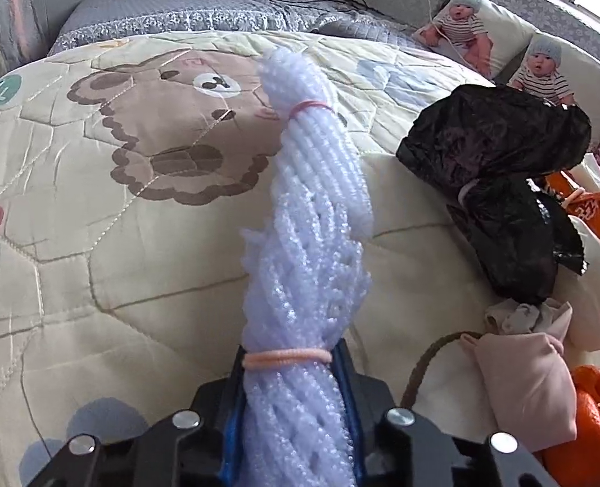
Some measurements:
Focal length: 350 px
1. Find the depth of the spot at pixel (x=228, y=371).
121 millimeters or so.
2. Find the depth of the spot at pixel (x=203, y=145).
204 millimeters or so.
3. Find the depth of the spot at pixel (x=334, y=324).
105 millimeters or so.
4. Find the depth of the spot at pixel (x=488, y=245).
162 millimeters or so.
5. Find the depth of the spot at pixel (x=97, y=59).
284 millimeters or so.
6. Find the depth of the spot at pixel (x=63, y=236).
143 millimeters or so.
